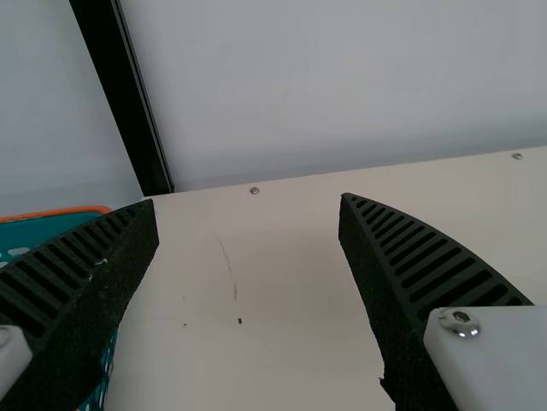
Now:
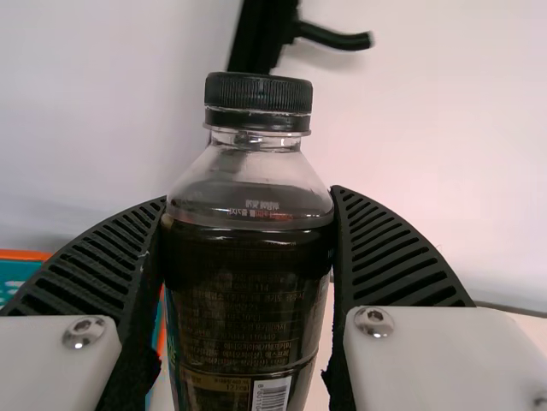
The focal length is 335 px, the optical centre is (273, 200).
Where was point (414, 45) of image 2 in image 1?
out of view
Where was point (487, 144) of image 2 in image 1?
out of view
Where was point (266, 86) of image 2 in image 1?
moved
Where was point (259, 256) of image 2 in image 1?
moved
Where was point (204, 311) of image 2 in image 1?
moved
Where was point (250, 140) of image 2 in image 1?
out of view
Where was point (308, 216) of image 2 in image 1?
moved
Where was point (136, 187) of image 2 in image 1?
[65, 135]
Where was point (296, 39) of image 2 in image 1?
out of view
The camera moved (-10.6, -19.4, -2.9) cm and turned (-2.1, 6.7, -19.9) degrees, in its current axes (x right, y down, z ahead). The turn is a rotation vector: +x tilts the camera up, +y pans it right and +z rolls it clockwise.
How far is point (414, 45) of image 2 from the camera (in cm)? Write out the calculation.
In image 1: out of view, so can't triangulate
Depth ≈ 35.0 cm
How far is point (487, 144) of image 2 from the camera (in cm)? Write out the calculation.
In image 1: out of view, so can't triangulate
Depth ≈ 41.7 cm
